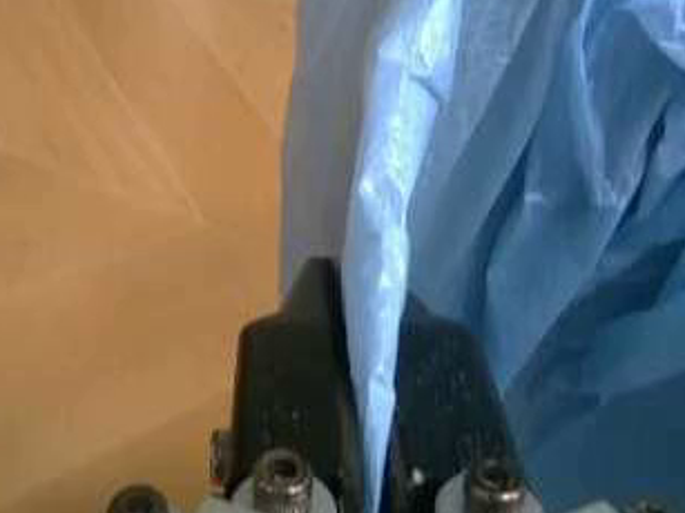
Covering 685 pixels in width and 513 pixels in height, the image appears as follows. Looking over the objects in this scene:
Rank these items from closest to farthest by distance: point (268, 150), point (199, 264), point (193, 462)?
point (193, 462), point (199, 264), point (268, 150)

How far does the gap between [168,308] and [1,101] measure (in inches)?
10.57

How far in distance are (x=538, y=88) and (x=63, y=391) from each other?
47.1cm

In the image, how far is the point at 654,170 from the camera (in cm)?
18.4

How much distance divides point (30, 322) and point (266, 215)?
24.6 cm

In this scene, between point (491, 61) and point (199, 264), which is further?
point (199, 264)

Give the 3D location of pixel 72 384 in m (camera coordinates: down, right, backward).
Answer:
(0.075, -0.212, -0.551)

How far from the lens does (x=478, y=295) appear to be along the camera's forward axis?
0.20 metres

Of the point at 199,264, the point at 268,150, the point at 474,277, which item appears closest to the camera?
the point at 474,277

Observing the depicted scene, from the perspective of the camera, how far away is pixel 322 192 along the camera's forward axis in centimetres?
15.8

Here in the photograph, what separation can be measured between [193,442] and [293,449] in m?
0.47

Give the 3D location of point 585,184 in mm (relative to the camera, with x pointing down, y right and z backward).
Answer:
(-13, 59, -183)

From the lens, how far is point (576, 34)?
0.533ft

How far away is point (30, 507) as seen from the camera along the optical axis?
0.48m

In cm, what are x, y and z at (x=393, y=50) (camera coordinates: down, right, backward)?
(-2.3, 0.7, -11.2)

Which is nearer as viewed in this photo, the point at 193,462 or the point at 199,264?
the point at 193,462

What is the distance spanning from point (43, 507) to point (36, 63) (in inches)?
16.89

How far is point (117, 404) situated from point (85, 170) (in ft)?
0.73

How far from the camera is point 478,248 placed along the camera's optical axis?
7.52 inches

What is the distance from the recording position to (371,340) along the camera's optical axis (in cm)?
10.4

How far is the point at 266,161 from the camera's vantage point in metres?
0.78

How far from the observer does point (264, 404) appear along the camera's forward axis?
4.10 inches
